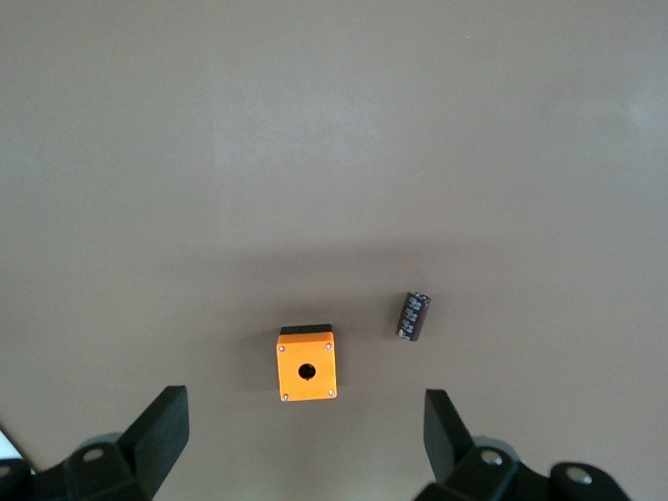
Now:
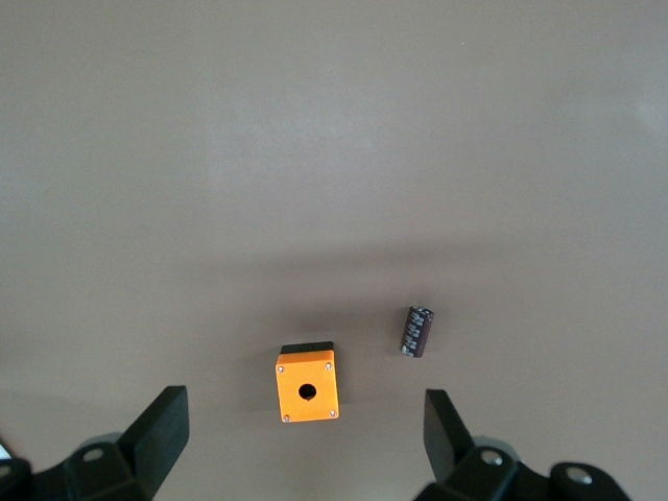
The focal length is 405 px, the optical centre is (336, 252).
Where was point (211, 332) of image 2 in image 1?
[212, 312]
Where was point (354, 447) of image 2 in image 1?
[349, 427]
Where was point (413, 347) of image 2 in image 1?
[410, 330]
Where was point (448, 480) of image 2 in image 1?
on the gripper
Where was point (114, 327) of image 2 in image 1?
[114, 305]
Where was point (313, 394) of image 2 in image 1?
[313, 373]
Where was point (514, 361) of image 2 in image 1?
[505, 347]
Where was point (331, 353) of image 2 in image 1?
[330, 334]
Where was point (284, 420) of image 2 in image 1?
[283, 398]
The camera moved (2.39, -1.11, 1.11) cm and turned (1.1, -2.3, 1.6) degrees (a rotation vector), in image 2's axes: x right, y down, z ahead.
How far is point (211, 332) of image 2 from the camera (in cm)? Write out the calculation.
Same point in image 1: (212, 312)
Lens distortion: small
With the camera's turn undone = (212, 312) rotated by (-1.1, 2.3, -1.6) degrees = (231, 322)
Disparity in x = 231 - 211 = 20 px
Pixels from centre = 231 - 336 = -105 px
Depth = (focal length * move right - pixels from centre * move ahead) / disparity = (405 * 2.39 - (-105) * 1.11) / 20 = (967.95 - (-116.55)) / 20 = 1084.5 / 20 = 54.2 cm
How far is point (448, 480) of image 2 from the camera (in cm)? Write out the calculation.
Same point in image 1: it moves with the camera, so can't triangulate
Estimated depth ≈ 9.6 cm
